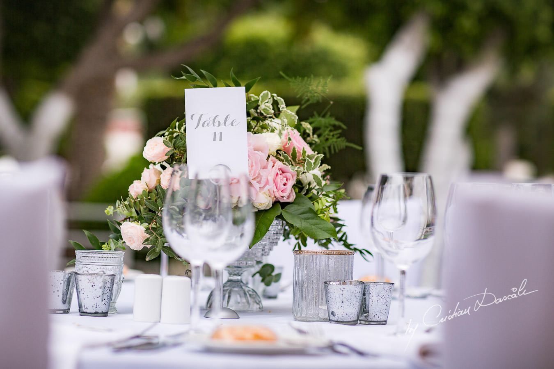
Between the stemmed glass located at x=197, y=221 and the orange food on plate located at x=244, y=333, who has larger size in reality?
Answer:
the stemmed glass
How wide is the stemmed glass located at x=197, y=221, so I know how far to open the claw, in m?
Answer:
0.09 m
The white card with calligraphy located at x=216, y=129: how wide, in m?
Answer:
0.09 m
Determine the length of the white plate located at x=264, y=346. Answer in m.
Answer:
0.16 m
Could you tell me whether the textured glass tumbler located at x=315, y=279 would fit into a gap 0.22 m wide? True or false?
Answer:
true
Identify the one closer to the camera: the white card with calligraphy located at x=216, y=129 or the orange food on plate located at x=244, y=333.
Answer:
the orange food on plate
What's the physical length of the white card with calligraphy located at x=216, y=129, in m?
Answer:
0.14 m
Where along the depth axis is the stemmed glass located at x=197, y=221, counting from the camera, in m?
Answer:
1.18 m
